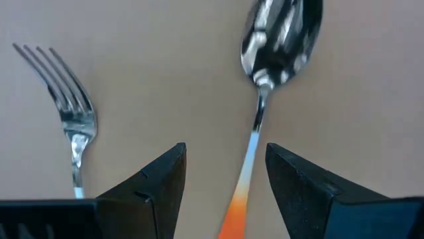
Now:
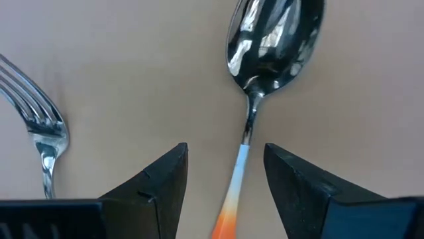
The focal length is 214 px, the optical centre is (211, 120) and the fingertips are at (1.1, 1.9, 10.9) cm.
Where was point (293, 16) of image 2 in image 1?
[298, 16]
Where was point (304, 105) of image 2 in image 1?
[308, 98]
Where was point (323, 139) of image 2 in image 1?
[326, 130]
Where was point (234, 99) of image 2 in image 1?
[246, 91]
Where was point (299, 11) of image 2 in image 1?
[302, 11]
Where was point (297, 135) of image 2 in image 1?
[300, 126]
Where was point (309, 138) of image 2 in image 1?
[313, 129]
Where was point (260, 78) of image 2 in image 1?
[269, 72]
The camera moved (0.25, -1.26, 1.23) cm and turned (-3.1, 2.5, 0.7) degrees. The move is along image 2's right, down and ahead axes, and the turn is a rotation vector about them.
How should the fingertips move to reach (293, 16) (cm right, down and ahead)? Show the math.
Match in image 1: (298, 16)
Lens distortion: small
Corrected for the turn = (298, 16) rotated by (3.1, -2.5, -0.7) degrees = (288, 2)
Parallax in y = 2 - 16 = -14 px
Pixels from centre = 2 - 120 = -118 px
Depth = (focal length * move down - pixels from centre * move ahead) / parallax = (214 * (-1.26) - (-118) * 1.23) / (-14) = (-269.64 - (-145.14)) / (-14) = -124.5 / (-14) = 8.9 cm
Right of the camera = (x - centre x) * depth / focal length = (293 - 211) * 8.9 / 214 = 3.4 cm
Down from the camera = (y - centre y) * depth / focal length = (16 - 120) * 8.9 / 214 = -4.3 cm
From the fingertips = (right, down, depth) - fingertips = (3.4, -4.3, 8.9) - (1.1, 1.9, 10.9) = (2.3, -6.2, -2.0) cm
Between the fingers? no
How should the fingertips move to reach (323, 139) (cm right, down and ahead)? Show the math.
Match in image 1: (326, 130)
Lens distortion: small
Corrected for the turn = (326, 130) rotated by (3.1, -2.5, -0.7) degrees = (314, 117)
Parallax in y = 117 - 139 = -22 px
Pixels from centre = 117 - 120 = -3 px
Depth = (focal length * move down - pixels from centre * move ahead) / parallax = (214 * (-1.26) - (-3) * 1.23) / (-22) = (-269.64 - (-3.69)) / (-22) = -265.95 / (-22) = 12.1 cm
Right of the camera = (x - centre x) * depth / focal length = (323 - 211) * 12.1 / 214 = 6.3 cm
Down from the camera = (y - centre y) * depth / focal length = (139 - 120) * 12.1 / 214 = 1.1 cm
From the fingertips = (right, down, depth) - fingertips = (6.3, 1.1, 12.1) - (1.1, 1.9, 10.9) = (5.2, -0.8, 1.2) cm
Between the fingers? no
